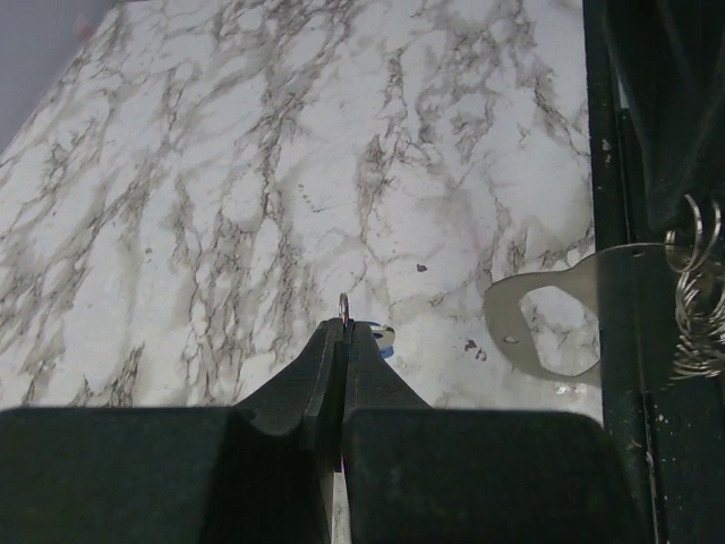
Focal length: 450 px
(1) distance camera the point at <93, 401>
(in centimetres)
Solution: 37.7 cm
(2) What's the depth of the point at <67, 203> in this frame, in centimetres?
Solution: 50.5 cm
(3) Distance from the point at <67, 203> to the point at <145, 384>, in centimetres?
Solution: 26.9 cm
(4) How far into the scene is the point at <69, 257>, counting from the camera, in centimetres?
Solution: 46.4 cm
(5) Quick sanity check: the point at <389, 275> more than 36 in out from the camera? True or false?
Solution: false
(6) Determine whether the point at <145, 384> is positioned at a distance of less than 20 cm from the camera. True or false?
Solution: false
